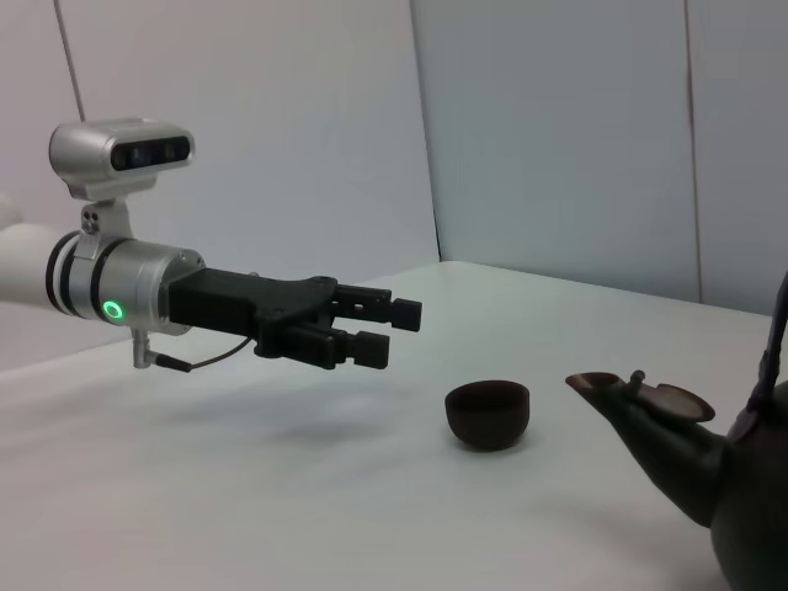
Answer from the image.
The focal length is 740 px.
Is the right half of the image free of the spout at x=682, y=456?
no
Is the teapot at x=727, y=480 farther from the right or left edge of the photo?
left
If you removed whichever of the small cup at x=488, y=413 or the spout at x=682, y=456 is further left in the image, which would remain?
the spout
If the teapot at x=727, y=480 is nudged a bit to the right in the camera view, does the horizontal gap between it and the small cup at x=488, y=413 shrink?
no
